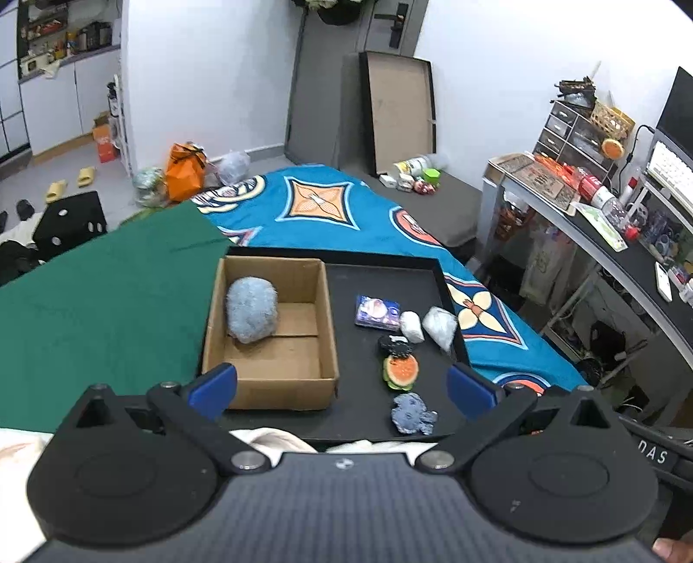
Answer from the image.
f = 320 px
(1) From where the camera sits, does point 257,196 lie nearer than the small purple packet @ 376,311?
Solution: no
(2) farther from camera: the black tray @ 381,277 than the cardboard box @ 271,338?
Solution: yes
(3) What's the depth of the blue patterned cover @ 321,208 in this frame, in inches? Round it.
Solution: The camera is 30 in from the blue patterned cover @ 321,208.
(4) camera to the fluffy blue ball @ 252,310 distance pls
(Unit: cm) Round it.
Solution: 43 cm, roughly.
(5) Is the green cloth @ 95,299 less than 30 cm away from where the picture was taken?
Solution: no
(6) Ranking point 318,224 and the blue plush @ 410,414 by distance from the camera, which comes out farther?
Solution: Point 318,224 is farther.
